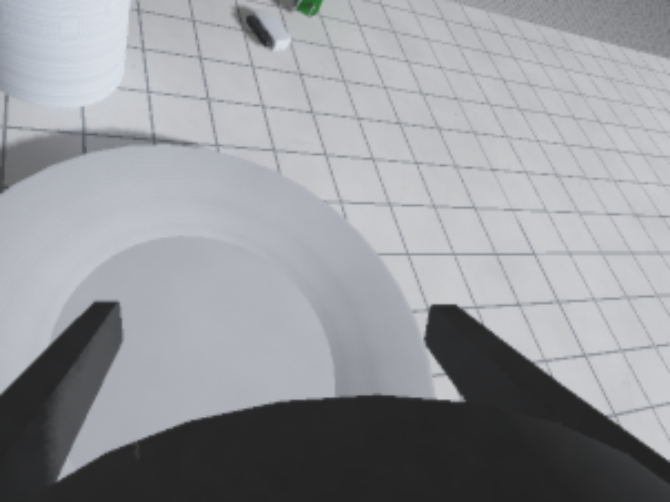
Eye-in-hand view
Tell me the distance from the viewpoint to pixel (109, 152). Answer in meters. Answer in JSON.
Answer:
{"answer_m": 0.223}
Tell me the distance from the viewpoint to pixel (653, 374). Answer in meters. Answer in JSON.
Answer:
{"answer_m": 0.377}
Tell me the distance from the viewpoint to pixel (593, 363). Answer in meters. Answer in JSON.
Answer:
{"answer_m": 0.351}
